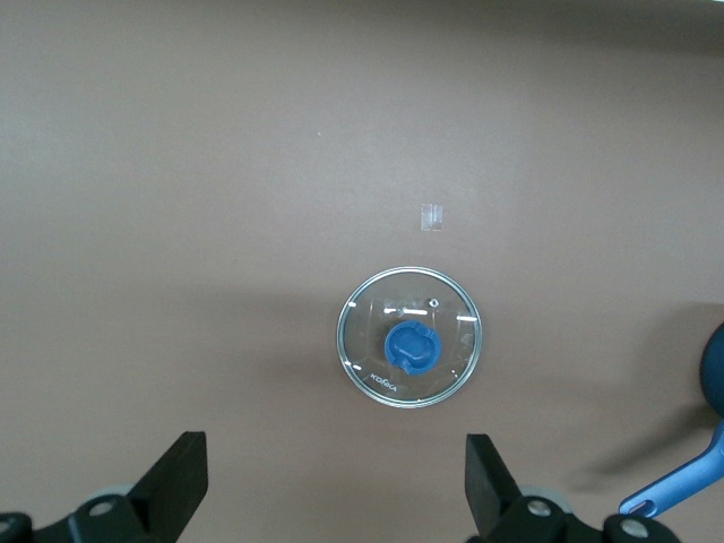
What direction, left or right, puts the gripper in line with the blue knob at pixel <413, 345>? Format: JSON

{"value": "right"}

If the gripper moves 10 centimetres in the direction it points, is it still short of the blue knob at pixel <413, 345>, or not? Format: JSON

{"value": true}

